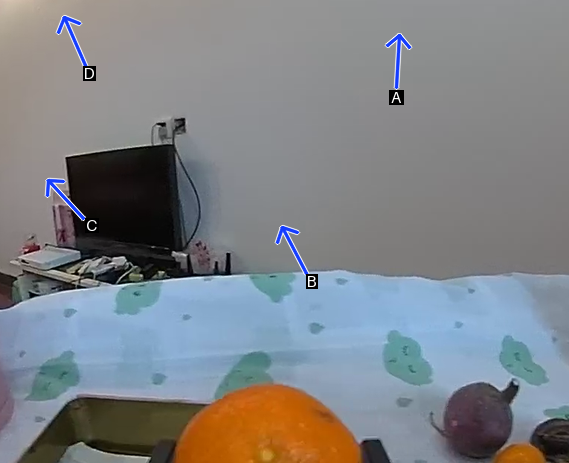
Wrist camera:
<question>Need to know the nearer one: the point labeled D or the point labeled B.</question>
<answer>the point labeled B</answer>
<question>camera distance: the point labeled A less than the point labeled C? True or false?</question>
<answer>true</answer>
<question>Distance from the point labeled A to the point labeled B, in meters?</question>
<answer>0.80 m</answer>
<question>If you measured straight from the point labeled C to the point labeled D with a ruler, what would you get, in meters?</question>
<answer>1.00 m</answer>
